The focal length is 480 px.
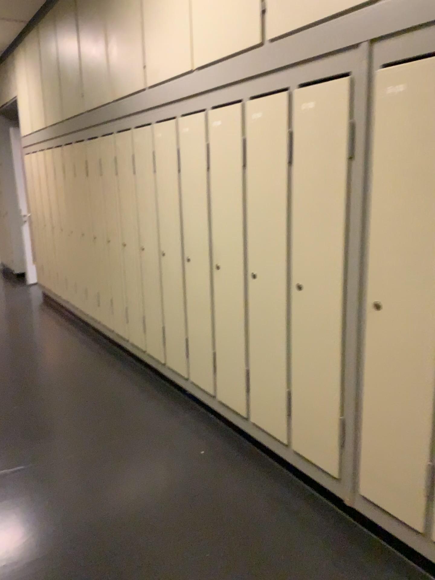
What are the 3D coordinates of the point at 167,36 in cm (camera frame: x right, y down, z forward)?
(-28, -139, 271)

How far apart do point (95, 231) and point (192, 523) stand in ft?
9.13

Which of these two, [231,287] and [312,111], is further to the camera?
[231,287]

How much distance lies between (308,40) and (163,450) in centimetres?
206

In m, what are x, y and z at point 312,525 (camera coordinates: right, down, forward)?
(0.40, 1.00, 2.00)

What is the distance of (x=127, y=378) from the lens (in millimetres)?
3523

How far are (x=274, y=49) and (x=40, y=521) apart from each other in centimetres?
221

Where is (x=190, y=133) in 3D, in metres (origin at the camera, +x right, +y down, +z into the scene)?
(-0.14, -0.82, 2.64)

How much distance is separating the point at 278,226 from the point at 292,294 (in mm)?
306

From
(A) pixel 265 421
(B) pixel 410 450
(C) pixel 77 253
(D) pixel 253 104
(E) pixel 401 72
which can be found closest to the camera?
(E) pixel 401 72

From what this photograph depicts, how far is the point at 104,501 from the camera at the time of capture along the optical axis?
218cm

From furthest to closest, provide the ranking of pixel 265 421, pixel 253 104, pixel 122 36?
pixel 122 36, pixel 265 421, pixel 253 104

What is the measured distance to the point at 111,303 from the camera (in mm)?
4086

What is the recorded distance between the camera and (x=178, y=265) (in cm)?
296

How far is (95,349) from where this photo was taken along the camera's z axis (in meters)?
4.18

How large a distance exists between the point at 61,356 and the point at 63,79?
2435 mm

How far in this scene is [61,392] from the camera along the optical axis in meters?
3.32

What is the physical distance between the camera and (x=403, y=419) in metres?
1.69

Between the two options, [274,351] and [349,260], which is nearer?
[349,260]

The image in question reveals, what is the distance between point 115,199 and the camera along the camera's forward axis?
12.1ft

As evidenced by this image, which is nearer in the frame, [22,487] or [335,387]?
[335,387]

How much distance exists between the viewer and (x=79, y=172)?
435 cm

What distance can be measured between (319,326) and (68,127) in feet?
11.0
